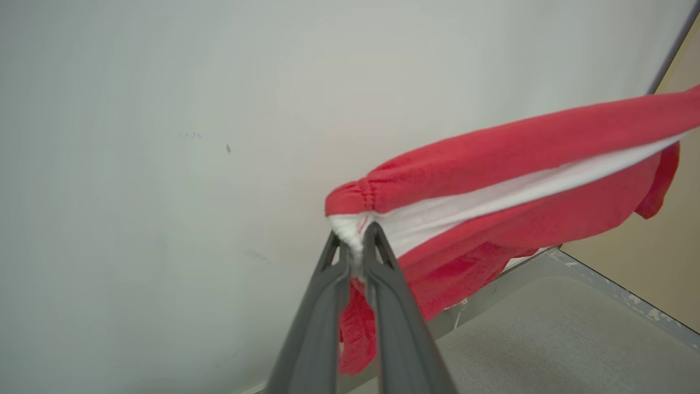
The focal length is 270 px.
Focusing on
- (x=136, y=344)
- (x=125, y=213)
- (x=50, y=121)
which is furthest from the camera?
(x=136, y=344)

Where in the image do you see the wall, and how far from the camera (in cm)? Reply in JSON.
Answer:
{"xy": [137, 164], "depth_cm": 23.5}

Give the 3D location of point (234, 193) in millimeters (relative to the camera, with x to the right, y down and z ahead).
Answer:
(-117, 3, 282)

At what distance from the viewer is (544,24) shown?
337mm

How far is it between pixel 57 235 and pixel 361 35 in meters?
0.336

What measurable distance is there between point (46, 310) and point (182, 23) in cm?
31.4

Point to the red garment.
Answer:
[520, 148]

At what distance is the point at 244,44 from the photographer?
0.739 feet

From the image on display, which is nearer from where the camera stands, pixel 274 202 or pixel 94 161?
pixel 94 161

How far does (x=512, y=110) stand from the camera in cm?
38.4

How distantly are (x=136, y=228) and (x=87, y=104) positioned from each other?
11.9 cm

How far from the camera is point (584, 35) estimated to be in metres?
0.373

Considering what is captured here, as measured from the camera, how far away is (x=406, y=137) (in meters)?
0.334

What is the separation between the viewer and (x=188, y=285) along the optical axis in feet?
1.019

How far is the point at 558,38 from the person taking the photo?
0.356m

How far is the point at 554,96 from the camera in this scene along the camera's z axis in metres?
0.404

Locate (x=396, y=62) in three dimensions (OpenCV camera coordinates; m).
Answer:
(0.052, -0.135, 0.285)

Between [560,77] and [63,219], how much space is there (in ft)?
2.046

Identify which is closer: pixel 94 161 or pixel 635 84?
pixel 94 161
